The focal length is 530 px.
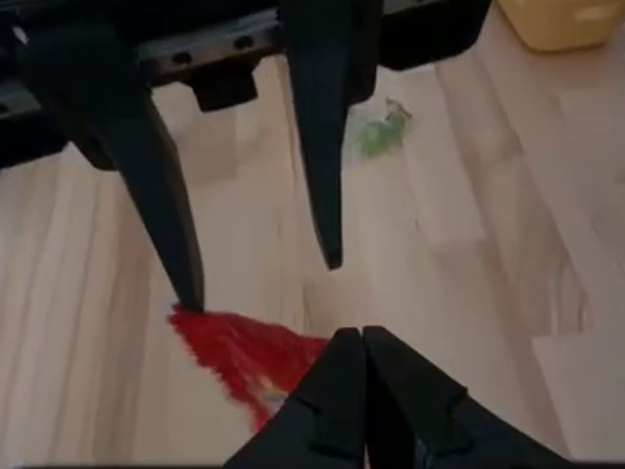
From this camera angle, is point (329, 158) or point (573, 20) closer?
point (329, 158)

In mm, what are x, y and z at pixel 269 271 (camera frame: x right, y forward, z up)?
(-31, 376, -26)

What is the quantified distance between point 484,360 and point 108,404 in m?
0.238

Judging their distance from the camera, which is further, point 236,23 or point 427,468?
point 236,23

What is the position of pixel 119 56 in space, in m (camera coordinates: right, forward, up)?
(-0.051, 0.139, 0.047)

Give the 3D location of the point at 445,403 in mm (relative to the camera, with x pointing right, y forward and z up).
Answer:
(18, 71, -23)

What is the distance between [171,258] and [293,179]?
0.965 feet

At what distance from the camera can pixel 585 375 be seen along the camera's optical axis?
316 mm

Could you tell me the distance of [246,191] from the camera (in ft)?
1.380

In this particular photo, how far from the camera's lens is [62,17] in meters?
0.146

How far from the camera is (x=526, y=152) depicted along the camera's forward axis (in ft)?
1.389

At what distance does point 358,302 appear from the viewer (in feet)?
1.170

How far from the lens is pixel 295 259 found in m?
0.380

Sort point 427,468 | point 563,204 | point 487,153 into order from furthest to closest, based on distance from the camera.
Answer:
point 487,153 > point 563,204 > point 427,468

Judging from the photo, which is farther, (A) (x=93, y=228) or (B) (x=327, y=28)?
(A) (x=93, y=228)

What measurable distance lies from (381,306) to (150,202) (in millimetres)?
240

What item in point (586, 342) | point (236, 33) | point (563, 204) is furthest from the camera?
point (563, 204)

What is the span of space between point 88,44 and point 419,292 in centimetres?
27.0

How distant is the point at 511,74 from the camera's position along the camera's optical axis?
47.7cm

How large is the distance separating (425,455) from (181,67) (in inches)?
5.65

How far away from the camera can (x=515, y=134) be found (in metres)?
0.435

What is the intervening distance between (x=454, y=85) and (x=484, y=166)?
0.098 meters

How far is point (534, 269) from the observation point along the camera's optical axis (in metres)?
0.361
